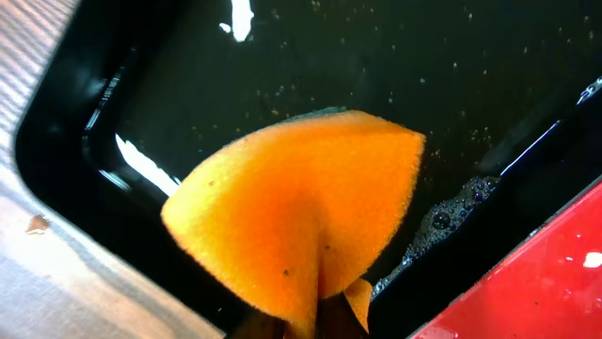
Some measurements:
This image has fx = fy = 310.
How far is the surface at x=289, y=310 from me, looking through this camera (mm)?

Estimated at 63mm.

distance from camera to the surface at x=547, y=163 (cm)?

Around 13cm.

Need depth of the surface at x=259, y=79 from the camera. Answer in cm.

The camera is 15cm from the surface at x=259, y=79.

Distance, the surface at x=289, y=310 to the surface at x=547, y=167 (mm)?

The distance is about 133mm.

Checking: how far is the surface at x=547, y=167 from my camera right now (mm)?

The camera is 132mm from the surface at x=547, y=167.

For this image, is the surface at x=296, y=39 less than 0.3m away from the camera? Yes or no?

Yes.

